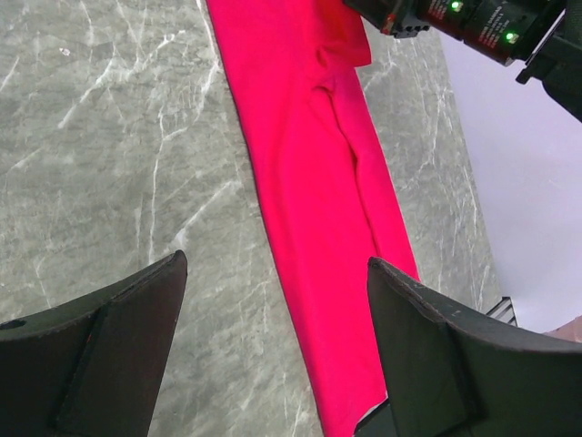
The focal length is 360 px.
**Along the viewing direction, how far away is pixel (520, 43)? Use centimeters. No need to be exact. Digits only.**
31

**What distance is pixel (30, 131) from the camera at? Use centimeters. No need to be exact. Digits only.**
26

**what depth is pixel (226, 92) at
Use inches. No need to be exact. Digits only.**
15

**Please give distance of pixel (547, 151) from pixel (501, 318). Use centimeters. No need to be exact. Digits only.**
36

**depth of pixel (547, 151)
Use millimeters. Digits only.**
718

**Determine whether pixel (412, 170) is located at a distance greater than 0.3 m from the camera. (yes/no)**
yes

